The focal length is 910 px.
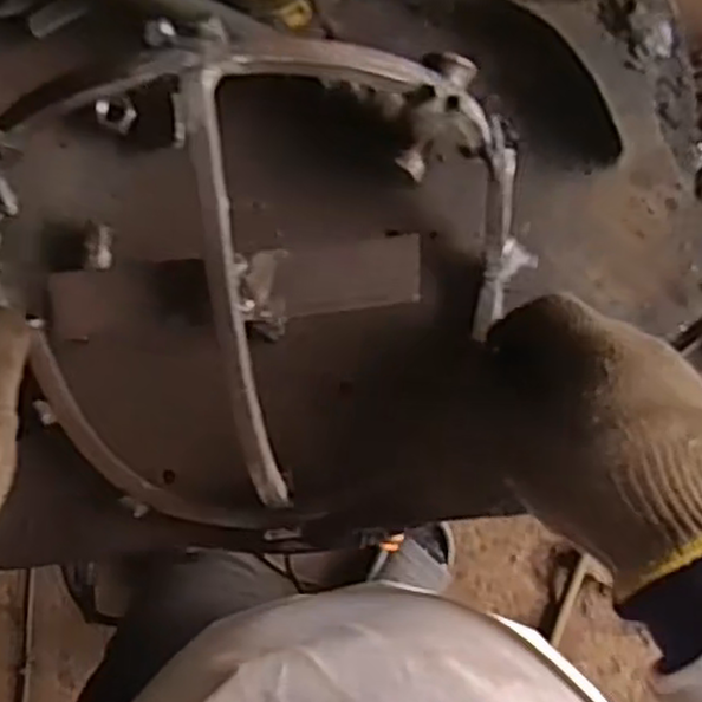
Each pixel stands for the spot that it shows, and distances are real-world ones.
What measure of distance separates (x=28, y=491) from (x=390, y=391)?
18.3 centimetres

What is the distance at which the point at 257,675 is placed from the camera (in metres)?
0.31

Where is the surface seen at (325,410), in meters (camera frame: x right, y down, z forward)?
(-0.012, 0.032, 0.461)

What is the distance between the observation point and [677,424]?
0.37m

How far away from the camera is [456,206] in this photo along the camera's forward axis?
1.536 ft

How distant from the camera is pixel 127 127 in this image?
1.544 ft

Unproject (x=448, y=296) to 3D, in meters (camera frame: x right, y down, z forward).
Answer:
(0.049, -0.025, 0.459)

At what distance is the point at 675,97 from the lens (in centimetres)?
49.5

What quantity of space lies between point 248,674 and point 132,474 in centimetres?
15.9

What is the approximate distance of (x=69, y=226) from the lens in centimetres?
46.5

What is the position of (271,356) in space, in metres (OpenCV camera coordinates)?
(-0.039, 0.005, 0.459)

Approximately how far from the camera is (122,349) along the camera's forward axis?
18.07 inches

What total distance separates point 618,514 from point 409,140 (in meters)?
0.20

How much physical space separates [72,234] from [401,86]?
0.596 ft

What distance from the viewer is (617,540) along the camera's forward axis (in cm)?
36.0

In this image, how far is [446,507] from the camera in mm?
444
